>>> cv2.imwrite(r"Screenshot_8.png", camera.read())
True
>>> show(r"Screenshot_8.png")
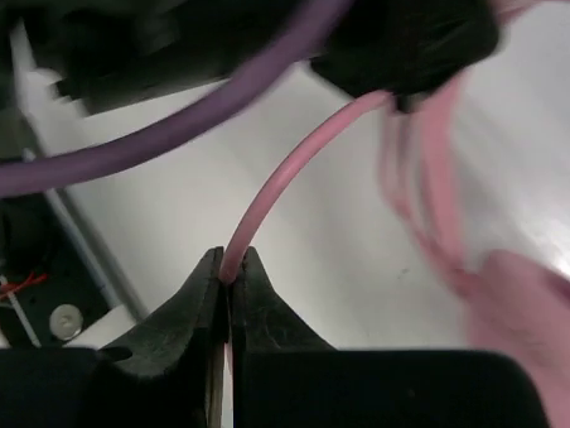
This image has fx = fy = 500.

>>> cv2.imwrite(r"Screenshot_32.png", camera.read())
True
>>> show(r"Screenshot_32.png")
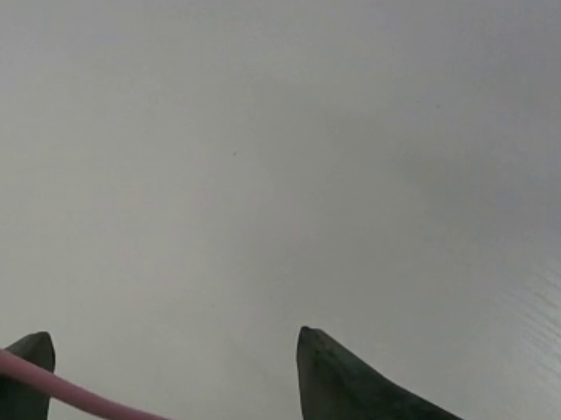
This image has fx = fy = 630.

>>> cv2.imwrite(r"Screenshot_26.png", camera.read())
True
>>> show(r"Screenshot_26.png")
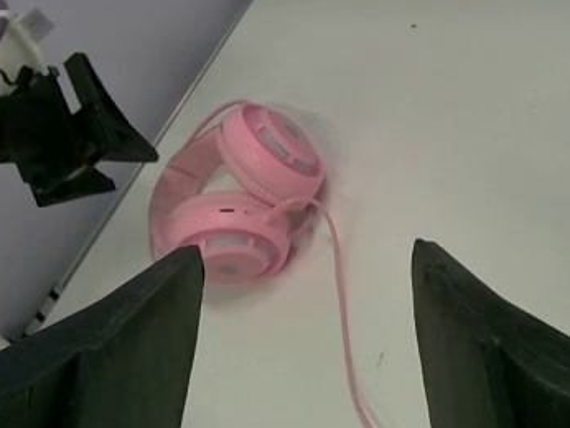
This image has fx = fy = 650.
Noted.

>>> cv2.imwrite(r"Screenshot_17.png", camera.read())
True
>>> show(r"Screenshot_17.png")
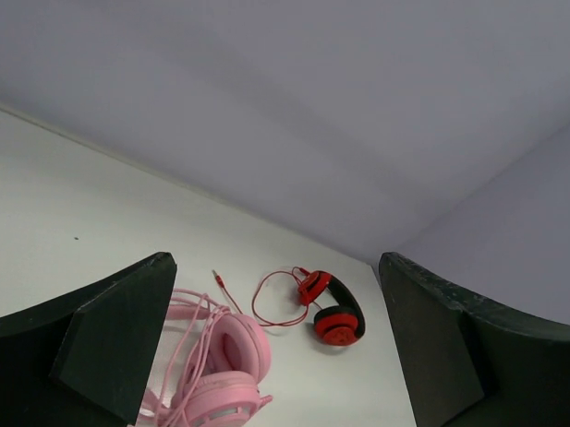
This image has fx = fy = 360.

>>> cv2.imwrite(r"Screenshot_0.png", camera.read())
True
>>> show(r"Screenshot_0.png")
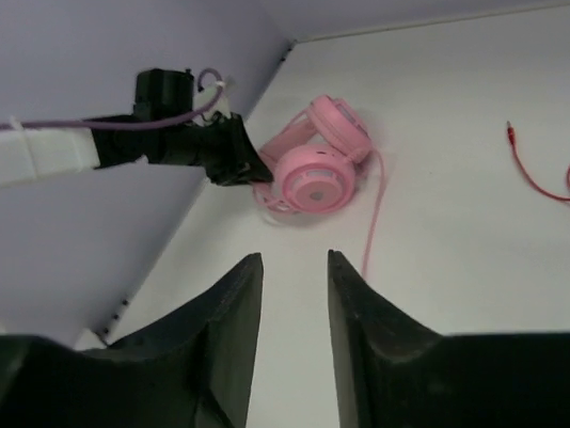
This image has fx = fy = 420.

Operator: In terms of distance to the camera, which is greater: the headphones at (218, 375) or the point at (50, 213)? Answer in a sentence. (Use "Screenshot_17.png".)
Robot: Given the headphones at (218, 375) and the point at (50, 213), the farther one from the lens is the point at (50, 213).
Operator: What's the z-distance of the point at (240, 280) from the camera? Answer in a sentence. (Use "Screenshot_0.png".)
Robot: The point at (240, 280) sits 11.5 centimeters from the camera.
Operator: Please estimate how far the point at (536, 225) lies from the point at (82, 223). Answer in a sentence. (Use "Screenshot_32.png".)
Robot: The actual distance between the point at (536, 225) and the point at (82, 223) is close to 18.7 centimeters.
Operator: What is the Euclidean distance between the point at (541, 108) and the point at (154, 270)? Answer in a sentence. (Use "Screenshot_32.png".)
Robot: The Euclidean distance from the point at (541, 108) to the point at (154, 270) measures 16.1 centimeters.
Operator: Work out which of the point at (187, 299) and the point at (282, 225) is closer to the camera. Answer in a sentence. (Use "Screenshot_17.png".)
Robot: Of the point at (187, 299) and the point at (282, 225), the shallower in depth is the point at (187, 299).
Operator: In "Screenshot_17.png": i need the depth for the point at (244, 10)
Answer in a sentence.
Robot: The camera sees the point at (244, 10) at a depth of 55.6 centimeters.
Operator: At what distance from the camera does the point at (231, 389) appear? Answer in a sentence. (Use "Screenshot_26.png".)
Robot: The camera's distance to the point at (231, 389) comes out to 55.1 centimeters.
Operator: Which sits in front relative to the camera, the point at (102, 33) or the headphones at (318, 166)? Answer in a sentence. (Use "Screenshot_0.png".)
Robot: Comparing how far the point at (102, 33) and the headphones at (318, 166) are from the camera, the nearer is the headphones at (318, 166).
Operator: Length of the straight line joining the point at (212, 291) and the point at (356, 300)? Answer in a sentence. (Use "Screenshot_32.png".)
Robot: The 3D distance between the point at (212, 291) and the point at (356, 300) comes to 5.8 centimeters.
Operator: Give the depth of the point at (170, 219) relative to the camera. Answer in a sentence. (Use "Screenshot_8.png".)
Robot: The camera depth at the point at (170, 219) is 42.6 centimeters.
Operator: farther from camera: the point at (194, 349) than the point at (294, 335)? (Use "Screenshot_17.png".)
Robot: No
